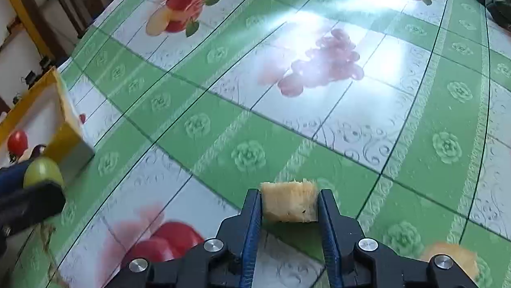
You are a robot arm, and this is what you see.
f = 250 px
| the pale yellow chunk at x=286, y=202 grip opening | 2.5cm |
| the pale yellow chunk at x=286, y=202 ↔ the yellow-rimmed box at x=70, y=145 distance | 17.4cm |
